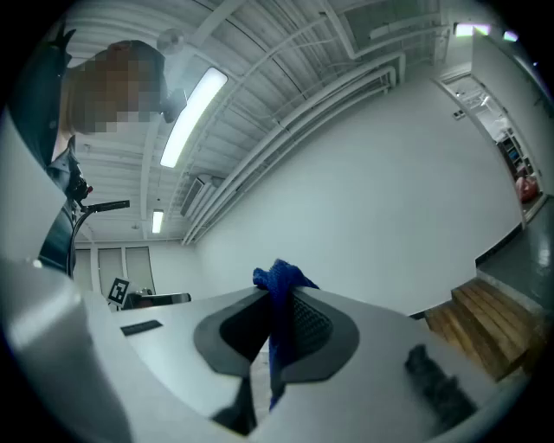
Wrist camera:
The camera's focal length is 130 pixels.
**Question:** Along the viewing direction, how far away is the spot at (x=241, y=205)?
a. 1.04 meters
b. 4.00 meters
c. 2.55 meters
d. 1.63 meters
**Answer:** c

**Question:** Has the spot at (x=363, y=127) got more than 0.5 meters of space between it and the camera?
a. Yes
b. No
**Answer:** a

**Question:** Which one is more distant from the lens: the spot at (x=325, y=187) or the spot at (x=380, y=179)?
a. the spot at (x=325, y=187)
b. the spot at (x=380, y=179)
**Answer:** a

